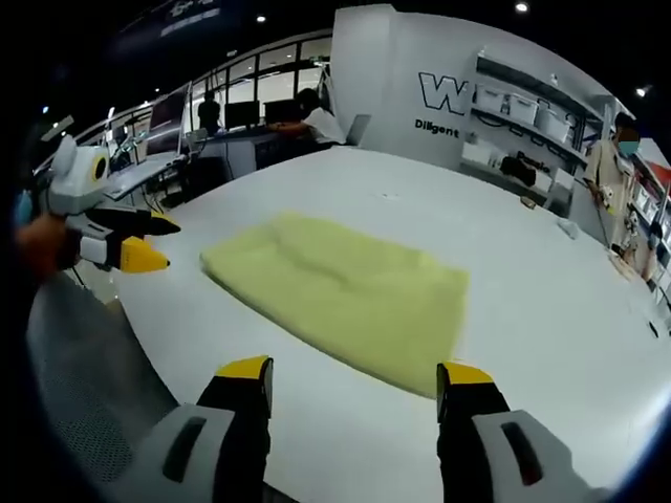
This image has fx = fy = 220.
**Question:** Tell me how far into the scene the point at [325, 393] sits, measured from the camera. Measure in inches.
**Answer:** about 7.1 inches

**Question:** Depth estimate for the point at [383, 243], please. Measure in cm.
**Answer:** about 36.6 centimeters

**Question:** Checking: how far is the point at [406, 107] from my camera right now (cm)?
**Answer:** about 207.0 centimeters

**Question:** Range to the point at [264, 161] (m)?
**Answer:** about 2.019 meters

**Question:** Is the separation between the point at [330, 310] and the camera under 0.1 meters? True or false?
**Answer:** false

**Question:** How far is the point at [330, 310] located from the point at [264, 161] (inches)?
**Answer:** about 88.5 inches

